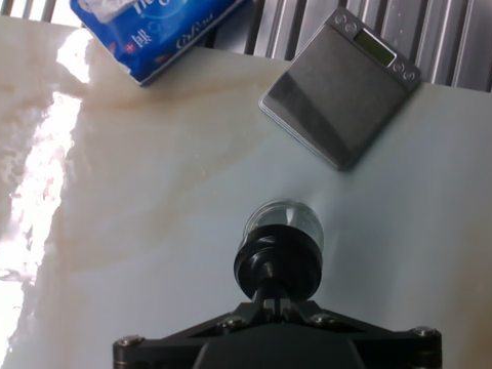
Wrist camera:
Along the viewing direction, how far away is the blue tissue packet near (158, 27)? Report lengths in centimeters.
about 41.0 centimeters
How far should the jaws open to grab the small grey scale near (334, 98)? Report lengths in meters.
about 0.105 meters
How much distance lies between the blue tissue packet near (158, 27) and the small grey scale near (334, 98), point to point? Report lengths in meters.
about 0.171 meters
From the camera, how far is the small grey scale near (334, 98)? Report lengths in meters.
about 0.436 meters
